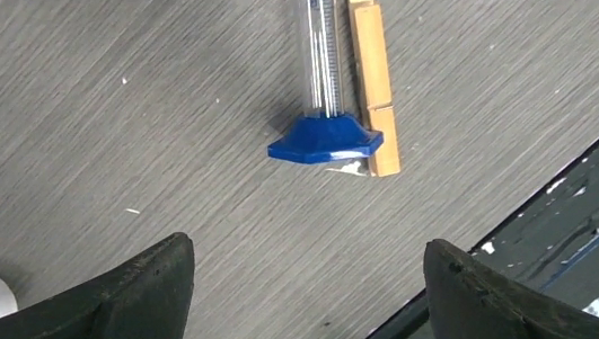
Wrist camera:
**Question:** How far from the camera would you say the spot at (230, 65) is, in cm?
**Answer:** Around 24.6 cm

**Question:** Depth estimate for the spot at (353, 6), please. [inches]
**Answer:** Around 9.5 in

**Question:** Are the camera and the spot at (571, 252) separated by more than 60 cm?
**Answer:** No

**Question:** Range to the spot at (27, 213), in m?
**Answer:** Around 0.255 m

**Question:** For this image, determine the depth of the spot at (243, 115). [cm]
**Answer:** Around 25.6 cm

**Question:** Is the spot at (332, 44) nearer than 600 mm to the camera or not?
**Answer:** Yes

